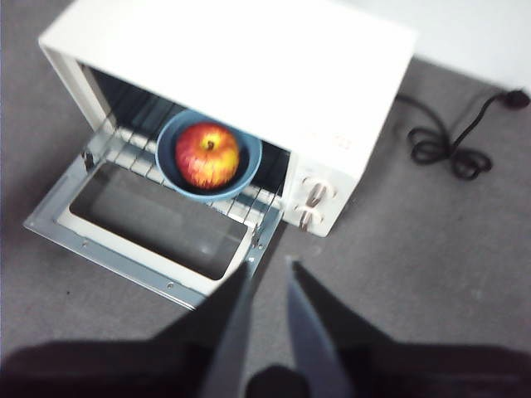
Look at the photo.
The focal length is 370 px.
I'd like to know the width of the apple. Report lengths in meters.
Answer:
0.070
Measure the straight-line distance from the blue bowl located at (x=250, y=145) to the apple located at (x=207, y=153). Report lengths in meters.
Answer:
0.064
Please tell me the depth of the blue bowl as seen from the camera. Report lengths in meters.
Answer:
0.455
